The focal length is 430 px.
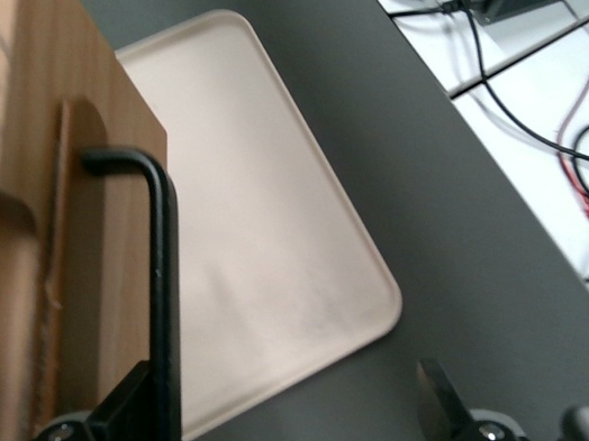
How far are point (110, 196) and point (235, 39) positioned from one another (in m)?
0.36

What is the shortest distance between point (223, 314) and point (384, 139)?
0.781 ft

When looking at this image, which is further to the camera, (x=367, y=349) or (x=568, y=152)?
(x=568, y=152)

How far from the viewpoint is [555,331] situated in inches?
15.39

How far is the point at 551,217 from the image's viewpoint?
42.7 cm

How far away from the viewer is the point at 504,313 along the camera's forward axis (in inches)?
15.64

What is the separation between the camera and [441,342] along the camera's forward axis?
15.50 inches

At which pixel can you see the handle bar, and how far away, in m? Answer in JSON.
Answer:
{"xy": [162, 287], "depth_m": 0.137}

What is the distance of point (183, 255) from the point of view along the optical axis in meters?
0.42

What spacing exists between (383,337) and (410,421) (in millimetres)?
76

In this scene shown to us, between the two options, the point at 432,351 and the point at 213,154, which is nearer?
the point at 432,351

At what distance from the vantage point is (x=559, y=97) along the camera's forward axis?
18.33 inches

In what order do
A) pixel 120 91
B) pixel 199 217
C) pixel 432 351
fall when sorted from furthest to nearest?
pixel 199 217 > pixel 432 351 > pixel 120 91

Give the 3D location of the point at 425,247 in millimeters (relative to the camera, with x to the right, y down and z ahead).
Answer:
(127, 26, 416)

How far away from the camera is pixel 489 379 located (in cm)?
38.4

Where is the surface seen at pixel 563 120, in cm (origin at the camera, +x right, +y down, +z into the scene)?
(29.4, -11.0, 45.8)

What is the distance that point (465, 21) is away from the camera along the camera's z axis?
1.643 feet

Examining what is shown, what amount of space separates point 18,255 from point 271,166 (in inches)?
12.85
